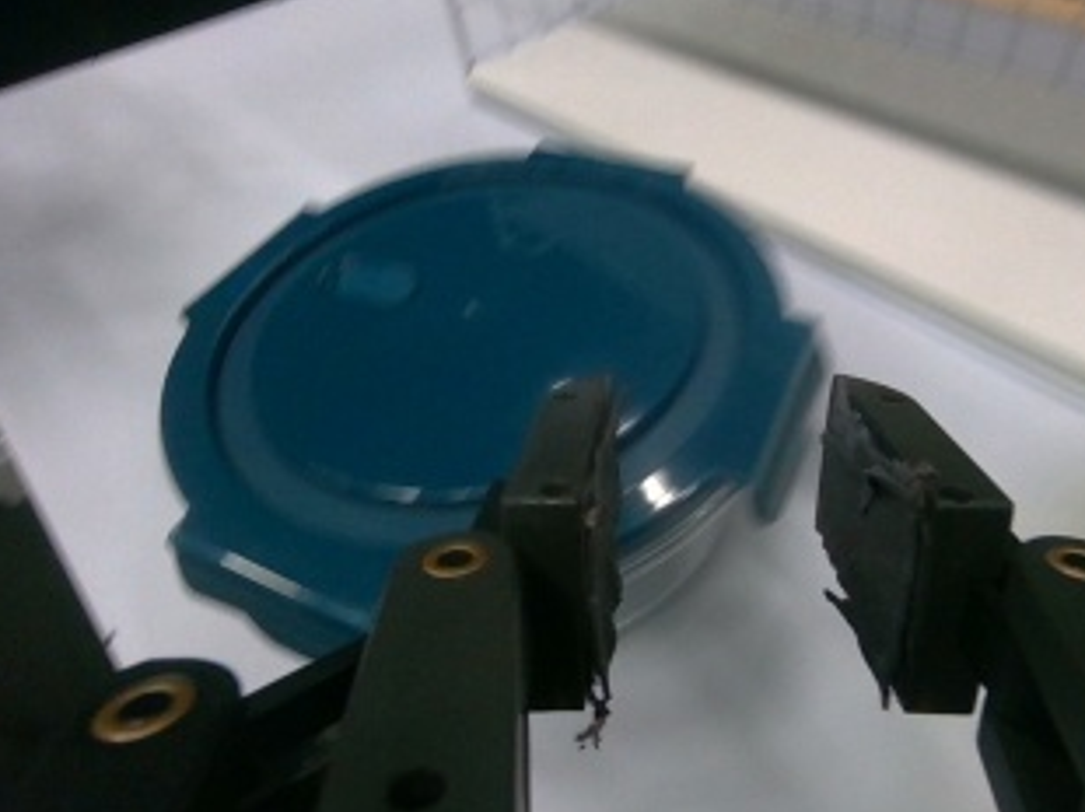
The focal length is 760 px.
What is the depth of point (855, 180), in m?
0.302
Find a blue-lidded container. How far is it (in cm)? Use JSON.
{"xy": [505, 274], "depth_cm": 19.4}
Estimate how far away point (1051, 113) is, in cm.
32.3
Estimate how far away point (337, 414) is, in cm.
16.8
